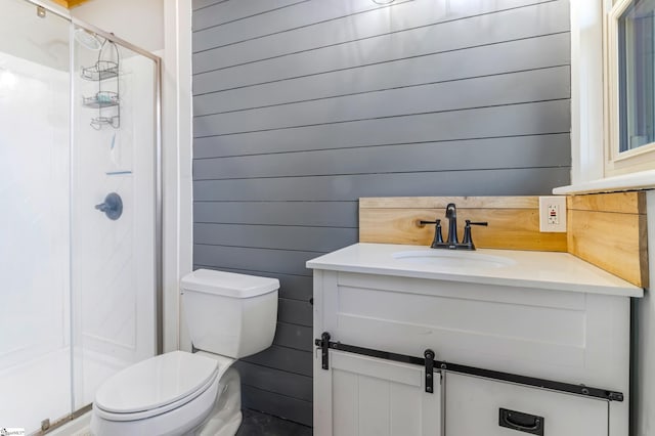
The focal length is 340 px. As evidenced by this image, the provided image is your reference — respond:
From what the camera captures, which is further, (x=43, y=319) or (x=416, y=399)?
(x=43, y=319)

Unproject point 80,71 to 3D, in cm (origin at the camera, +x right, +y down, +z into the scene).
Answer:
(-142, -85, 194)

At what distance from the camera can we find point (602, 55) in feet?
3.71

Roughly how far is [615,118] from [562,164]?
0.24 metres

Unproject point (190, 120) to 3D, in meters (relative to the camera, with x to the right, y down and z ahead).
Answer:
(-0.80, -0.57, 1.96)

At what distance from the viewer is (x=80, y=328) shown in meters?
1.99

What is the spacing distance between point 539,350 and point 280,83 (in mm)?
1563

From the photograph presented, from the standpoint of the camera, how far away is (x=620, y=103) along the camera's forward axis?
3.44 feet

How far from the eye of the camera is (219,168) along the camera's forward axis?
6.24 ft

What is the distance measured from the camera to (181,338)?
6.55 feet

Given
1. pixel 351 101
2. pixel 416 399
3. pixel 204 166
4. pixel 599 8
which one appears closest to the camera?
pixel 416 399

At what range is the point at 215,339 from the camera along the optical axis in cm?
153

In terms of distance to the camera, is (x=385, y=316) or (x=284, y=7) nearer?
(x=385, y=316)

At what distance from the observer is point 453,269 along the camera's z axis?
0.96 m

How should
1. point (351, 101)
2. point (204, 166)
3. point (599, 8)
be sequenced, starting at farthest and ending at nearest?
point (204, 166) → point (351, 101) → point (599, 8)

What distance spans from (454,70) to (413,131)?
292mm

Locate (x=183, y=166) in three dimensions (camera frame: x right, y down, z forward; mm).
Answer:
(-849, -305, 1989)

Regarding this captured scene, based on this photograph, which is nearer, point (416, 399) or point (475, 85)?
point (416, 399)

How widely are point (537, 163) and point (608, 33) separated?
45 centimetres

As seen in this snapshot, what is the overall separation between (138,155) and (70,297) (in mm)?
1007

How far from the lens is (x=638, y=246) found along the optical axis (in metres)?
0.77

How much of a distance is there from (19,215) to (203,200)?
1139 millimetres

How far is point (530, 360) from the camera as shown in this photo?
0.85 metres
